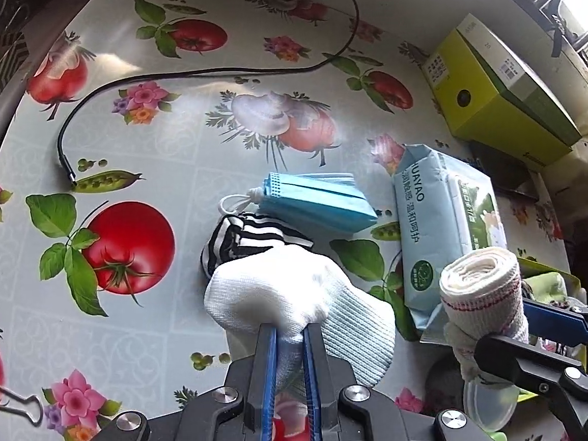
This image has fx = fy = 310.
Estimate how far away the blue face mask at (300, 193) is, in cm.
23.1
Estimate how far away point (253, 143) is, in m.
0.25
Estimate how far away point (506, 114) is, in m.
0.30
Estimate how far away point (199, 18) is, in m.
0.29
